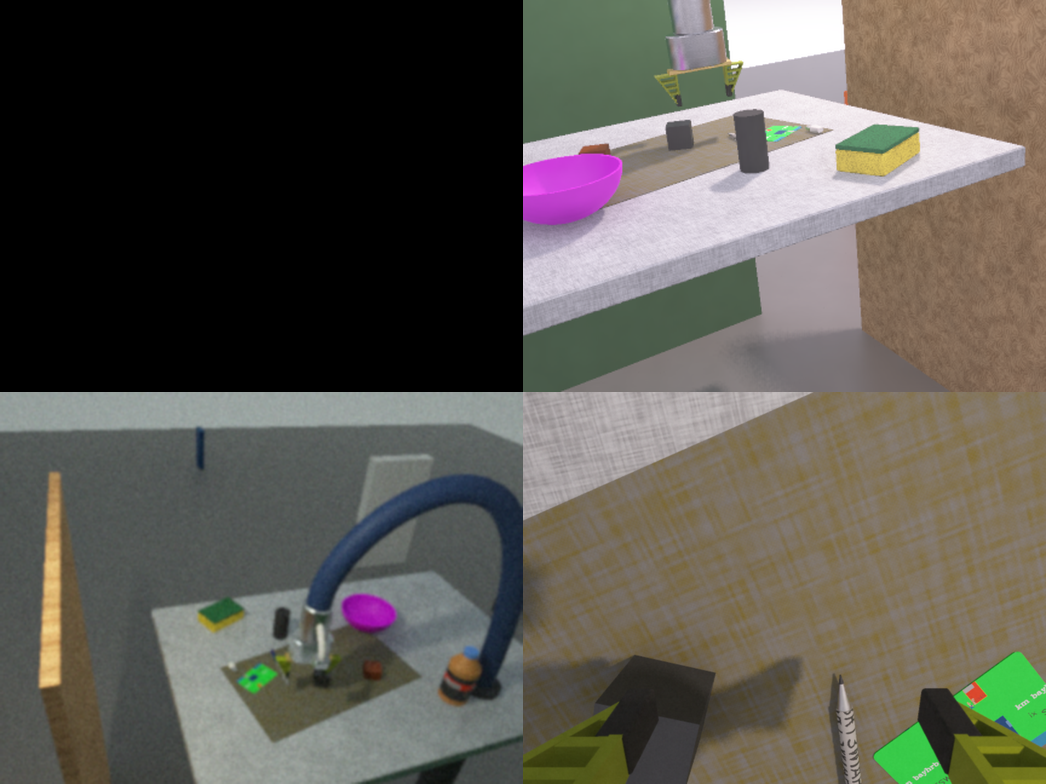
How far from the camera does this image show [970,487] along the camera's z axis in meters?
0.145

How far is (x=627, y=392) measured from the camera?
13.4 cm

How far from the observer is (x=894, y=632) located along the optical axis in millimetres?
162

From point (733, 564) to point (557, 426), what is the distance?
84mm

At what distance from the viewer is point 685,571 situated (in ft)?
0.497

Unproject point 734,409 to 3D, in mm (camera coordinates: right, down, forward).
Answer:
(-19, -68, 136)

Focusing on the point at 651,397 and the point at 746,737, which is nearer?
the point at 651,397

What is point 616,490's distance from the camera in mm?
142

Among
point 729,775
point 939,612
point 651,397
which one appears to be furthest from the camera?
point 729,775

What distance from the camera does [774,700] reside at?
0.170 m

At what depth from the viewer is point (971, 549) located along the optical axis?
0.152m

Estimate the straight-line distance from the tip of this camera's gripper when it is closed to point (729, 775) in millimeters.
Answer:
103

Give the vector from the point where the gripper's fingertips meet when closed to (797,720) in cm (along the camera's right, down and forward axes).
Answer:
(0.6, 3.0, 7.0)

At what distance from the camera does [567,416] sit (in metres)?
0.135

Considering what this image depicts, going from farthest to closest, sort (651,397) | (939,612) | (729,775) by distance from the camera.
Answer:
(729,775), (939,612), (651,397)

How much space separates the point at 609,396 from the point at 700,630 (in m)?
0.097

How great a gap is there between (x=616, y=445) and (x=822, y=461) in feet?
0.261

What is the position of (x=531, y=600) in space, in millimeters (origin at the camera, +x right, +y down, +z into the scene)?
(-108, 5, 153)

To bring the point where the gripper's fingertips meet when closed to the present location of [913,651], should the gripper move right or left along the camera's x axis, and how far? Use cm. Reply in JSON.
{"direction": "right", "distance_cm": 5.8}

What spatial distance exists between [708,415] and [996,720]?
18.9 cm

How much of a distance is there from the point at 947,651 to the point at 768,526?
0.327 ft

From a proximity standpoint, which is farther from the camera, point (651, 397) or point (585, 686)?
point (585, 686)

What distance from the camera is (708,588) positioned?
15.4 cm

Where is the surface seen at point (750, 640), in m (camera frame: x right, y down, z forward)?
(-0.015, 0.024, 0.161)

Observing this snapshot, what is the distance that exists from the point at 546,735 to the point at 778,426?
176 mm

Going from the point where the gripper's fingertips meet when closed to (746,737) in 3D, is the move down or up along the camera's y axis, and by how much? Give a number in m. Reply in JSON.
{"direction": "down", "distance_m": 0.039}
